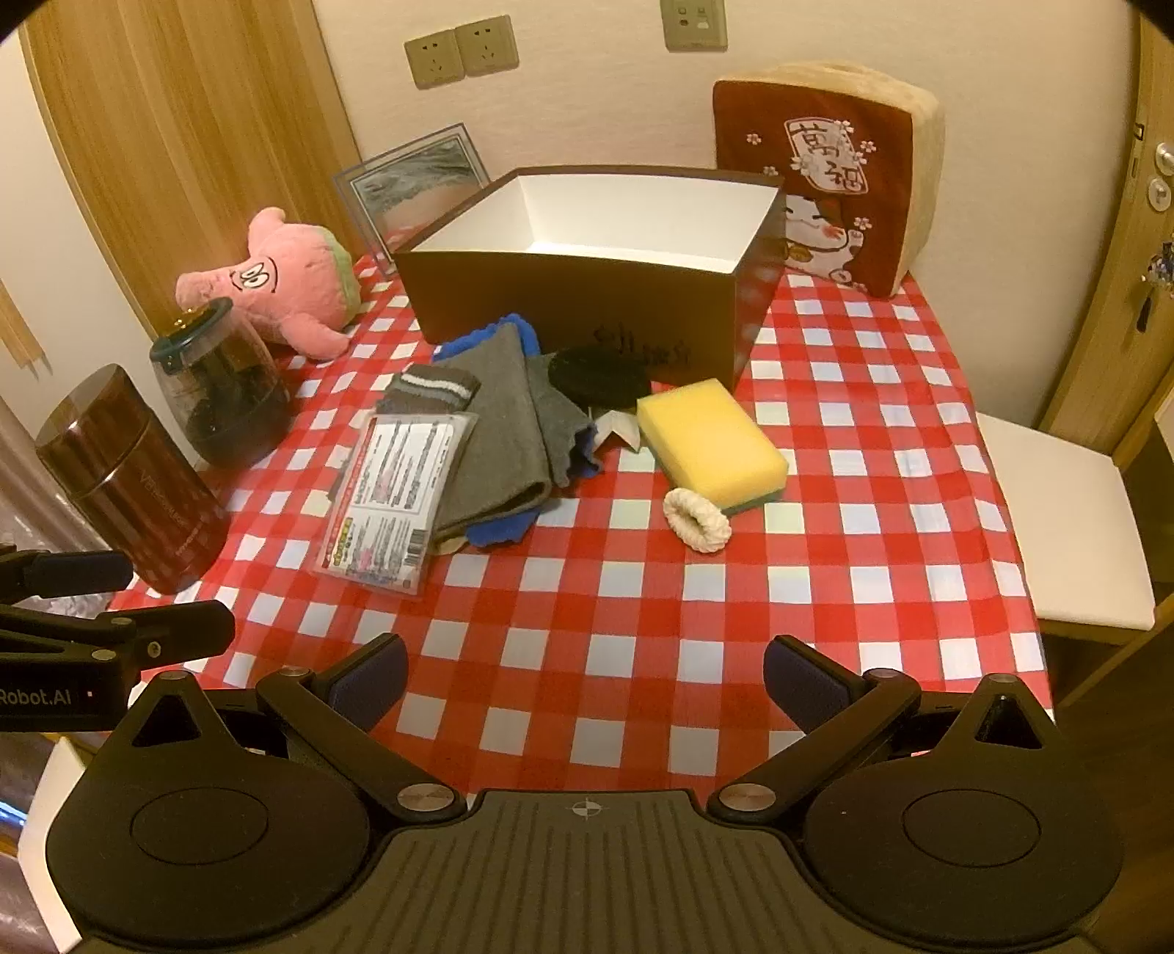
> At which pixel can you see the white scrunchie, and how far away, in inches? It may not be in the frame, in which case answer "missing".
<695, 519>, 14 inches
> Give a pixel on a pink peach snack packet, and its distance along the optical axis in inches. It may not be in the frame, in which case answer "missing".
missing
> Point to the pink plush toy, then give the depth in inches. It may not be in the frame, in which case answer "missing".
<294, 282>, 21 inches
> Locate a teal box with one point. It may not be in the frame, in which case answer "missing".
missing
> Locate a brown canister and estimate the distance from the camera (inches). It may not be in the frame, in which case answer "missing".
<133, 477>, 13 inches
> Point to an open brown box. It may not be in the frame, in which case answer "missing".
<580, 308>
